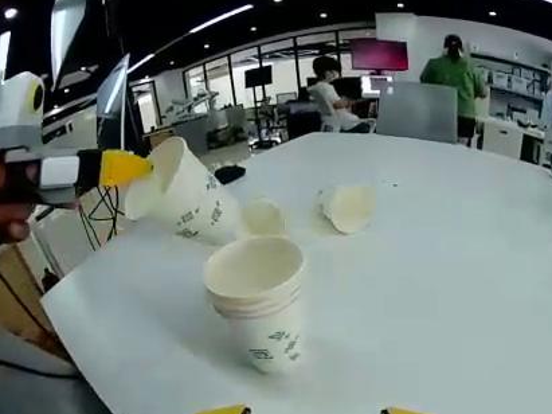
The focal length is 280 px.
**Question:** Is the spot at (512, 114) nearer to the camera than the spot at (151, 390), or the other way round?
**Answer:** spot at (151, 390)

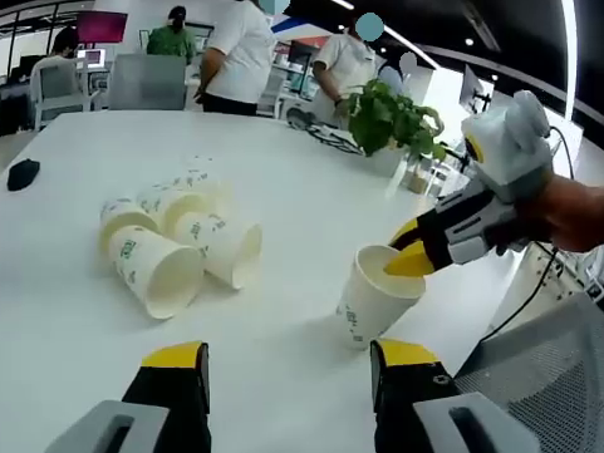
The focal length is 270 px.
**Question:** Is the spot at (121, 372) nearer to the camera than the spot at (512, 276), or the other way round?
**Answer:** spot at (121, 372)

